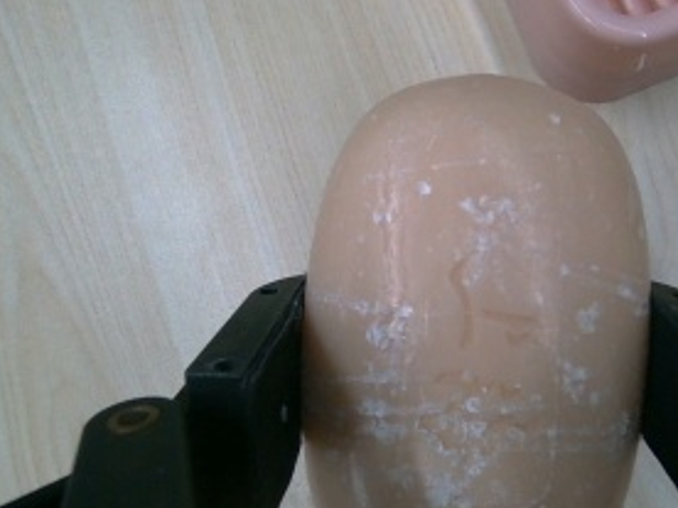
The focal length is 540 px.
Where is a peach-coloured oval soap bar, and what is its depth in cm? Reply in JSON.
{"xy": [477, 278], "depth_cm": 7.2}
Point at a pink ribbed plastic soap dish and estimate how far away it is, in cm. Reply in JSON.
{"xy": [615, 33], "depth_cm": 13.2}
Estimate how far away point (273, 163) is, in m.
0.166
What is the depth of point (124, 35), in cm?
17.1
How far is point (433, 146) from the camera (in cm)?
7.6
